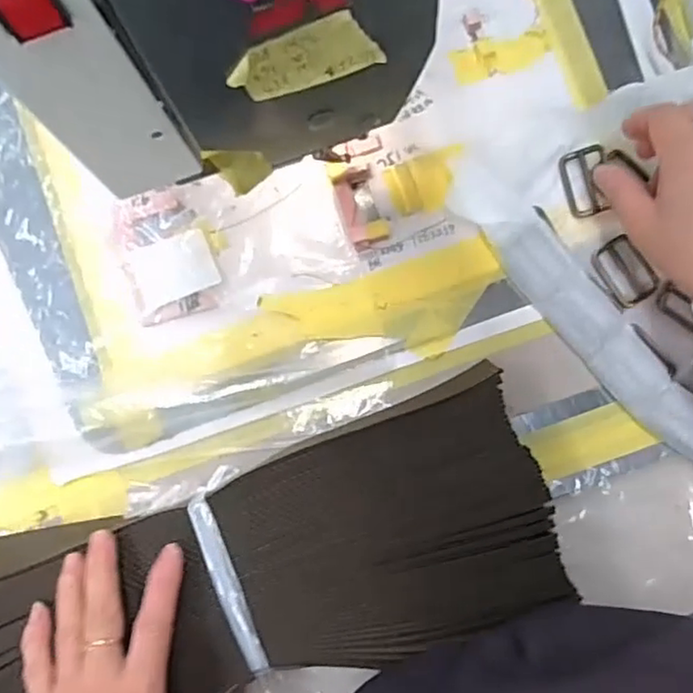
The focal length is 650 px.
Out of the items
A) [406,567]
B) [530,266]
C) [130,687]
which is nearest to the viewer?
[130,687]

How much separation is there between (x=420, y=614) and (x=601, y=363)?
0.186 m

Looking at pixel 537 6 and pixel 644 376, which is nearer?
pixel 644 376

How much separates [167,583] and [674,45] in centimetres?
45.1

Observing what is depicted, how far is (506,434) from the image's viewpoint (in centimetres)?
36.0

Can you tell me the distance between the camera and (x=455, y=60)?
1.474 feet

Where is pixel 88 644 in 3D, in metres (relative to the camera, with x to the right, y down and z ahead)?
(-0.133, 0.155, 0.333)

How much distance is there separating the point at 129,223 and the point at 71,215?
3.8cm

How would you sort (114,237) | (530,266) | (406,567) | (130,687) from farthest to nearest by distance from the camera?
(114,237), (530,266), (406,567), (130,687)

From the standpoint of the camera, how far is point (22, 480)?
0.414 metres

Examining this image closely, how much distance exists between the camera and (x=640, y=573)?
369mm

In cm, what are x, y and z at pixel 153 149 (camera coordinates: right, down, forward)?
(-8.0, -8.1, 29.4)

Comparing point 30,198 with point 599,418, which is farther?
point 30,198

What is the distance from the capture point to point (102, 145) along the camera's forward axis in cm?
28.2

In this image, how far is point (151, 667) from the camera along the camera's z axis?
1.061 feet

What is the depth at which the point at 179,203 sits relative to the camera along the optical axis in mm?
445

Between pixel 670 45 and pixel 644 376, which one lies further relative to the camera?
pixel 670 45

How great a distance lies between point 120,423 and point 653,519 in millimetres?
335

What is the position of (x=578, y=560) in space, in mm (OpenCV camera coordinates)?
(142, 131, 373)

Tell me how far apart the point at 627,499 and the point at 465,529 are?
10.6 cm

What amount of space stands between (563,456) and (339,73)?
251 mm

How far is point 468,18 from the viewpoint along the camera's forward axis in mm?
454

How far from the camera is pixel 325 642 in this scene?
1.140 ft
